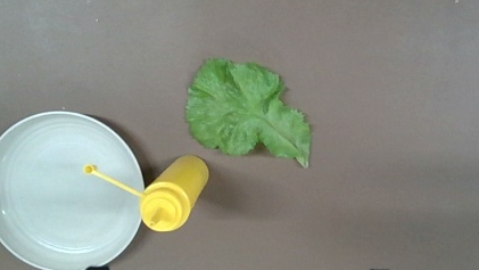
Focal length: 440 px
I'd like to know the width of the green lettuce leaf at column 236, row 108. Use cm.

14.4 centimeters

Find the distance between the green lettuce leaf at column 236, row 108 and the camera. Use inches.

21.0 inches

